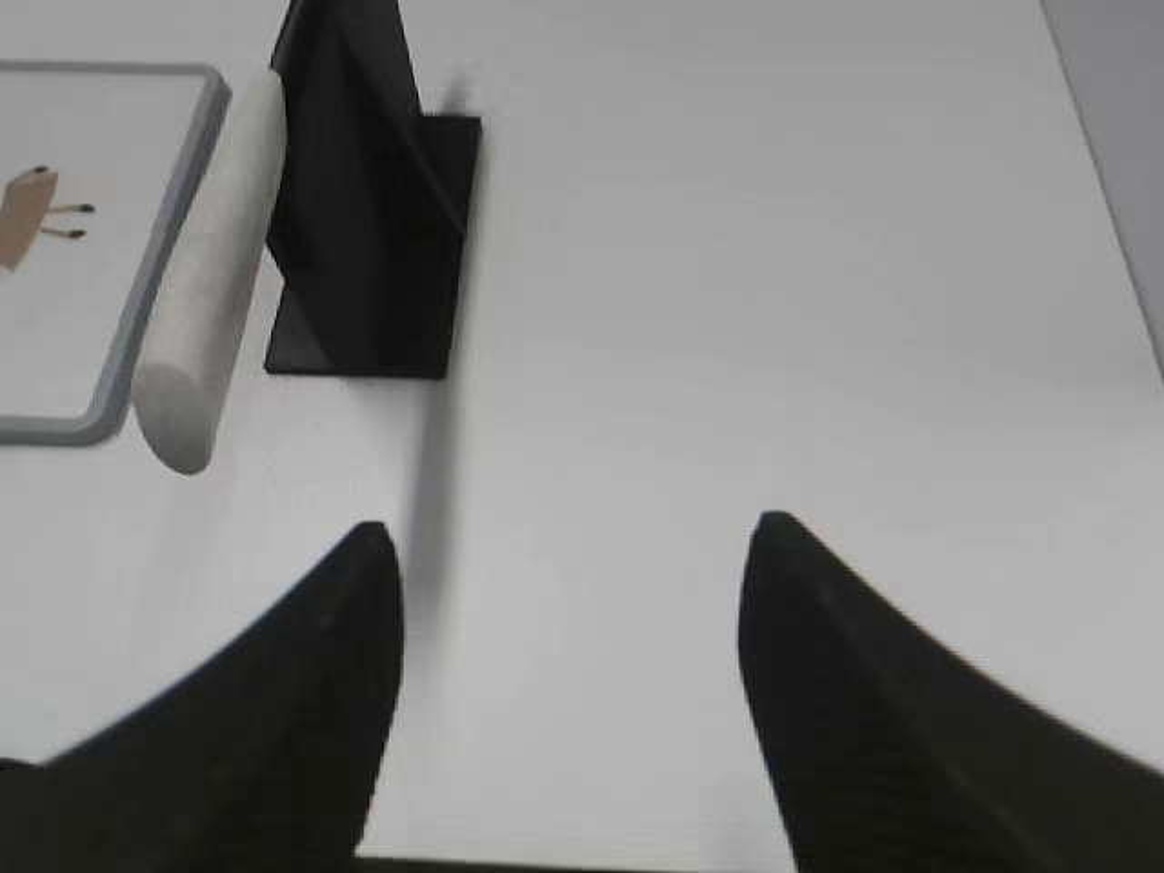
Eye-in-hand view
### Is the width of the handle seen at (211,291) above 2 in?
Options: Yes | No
No

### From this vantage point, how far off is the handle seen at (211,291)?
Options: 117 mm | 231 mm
231 mm

